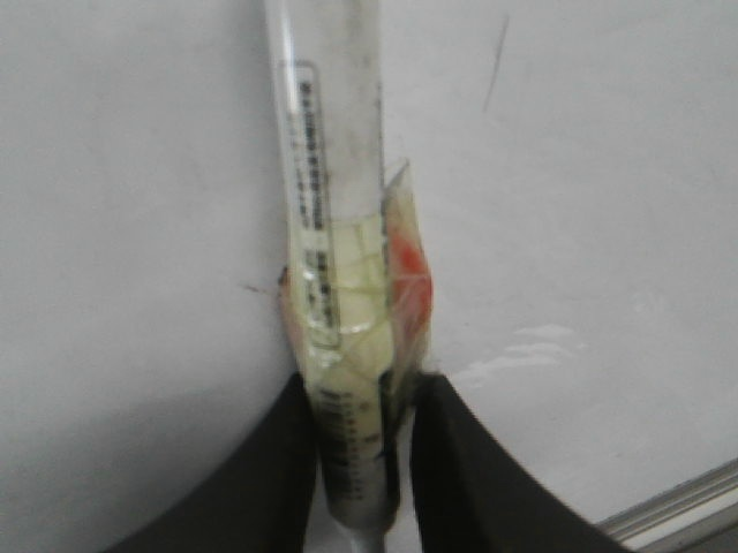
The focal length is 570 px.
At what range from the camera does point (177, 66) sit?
95mm

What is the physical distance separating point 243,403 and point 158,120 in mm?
60

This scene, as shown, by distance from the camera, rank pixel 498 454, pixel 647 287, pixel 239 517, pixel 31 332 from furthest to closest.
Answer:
pixel 647 287 → pixel 31 332 → pixel 498 454 → pixel 239 517

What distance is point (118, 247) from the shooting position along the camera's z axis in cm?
10.4

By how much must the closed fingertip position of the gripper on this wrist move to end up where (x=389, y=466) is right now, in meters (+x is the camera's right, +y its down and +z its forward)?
(0.004, 0.005, -0.013)

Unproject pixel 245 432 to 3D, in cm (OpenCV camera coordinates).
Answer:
(-1.9, 2.7, 8.7)

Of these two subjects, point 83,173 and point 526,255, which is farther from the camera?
point 526,255

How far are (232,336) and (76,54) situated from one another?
0.06m

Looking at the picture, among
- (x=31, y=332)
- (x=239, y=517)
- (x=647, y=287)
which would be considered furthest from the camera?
(x=647, y=287)

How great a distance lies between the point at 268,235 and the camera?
0.11 meters

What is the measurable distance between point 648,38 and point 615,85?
0.40 inches

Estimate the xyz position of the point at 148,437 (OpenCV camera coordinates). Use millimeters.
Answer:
(-46, 38, 119)

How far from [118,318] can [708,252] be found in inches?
5.02

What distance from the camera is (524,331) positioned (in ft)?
0.42

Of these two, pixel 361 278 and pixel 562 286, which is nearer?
pixel 361 278

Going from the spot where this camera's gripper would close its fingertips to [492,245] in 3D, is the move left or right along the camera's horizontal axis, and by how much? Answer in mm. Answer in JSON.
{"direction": "right", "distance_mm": 26}

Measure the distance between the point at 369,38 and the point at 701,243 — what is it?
9.2 cm

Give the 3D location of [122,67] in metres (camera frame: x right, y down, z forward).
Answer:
(-0.041, -0.031, 0.094)

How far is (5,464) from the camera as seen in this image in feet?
0.38

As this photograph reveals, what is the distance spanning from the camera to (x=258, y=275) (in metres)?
0.11

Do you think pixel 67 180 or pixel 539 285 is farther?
pixel 539 285

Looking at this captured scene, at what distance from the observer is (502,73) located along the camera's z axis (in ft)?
0.35

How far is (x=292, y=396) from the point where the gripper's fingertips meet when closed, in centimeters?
2.2

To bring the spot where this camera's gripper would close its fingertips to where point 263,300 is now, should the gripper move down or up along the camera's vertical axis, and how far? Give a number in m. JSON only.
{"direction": "up", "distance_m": 0.024}

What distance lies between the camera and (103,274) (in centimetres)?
10.5

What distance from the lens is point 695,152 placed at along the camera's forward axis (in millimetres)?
121

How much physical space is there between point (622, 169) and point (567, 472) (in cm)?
7.9
